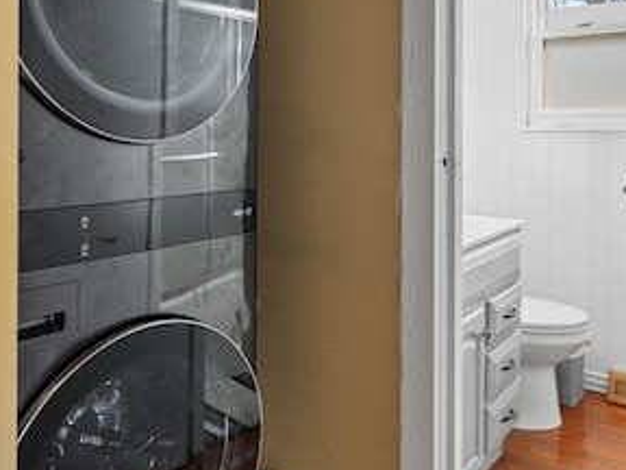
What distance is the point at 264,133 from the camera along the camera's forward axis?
1.79 m

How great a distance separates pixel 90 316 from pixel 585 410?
2.48m

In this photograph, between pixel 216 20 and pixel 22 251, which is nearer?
pixel 22 251

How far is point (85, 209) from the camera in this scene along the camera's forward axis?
1112 mm

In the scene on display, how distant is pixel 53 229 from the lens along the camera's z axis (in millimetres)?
1063

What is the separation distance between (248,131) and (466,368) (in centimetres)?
107

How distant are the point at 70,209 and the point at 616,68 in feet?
8.62

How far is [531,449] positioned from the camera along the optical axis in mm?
2555

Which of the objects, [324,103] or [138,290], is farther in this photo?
[324,103]

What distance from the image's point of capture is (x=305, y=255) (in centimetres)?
176

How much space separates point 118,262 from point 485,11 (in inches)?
103

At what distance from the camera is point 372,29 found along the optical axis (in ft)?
5.15

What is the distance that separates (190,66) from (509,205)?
2.29 metres

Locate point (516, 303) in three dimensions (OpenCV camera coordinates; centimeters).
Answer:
(78, 25, 246)

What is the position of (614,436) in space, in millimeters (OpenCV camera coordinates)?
(1218, 798, 2647)

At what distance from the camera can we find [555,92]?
9.90 ft

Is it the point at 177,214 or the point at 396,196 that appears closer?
the point at 177,214

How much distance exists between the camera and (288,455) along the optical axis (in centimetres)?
186

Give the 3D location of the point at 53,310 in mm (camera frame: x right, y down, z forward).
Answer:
(-429, 119, 1069)

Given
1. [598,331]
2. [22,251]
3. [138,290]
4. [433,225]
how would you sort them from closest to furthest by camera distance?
1. [22,251]
2. [138,290]
3. [433,225]
4. [598,331]

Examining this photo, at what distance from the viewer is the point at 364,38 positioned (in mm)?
1588

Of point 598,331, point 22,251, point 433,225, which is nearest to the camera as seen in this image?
point 22,251

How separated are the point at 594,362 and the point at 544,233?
0.63 m
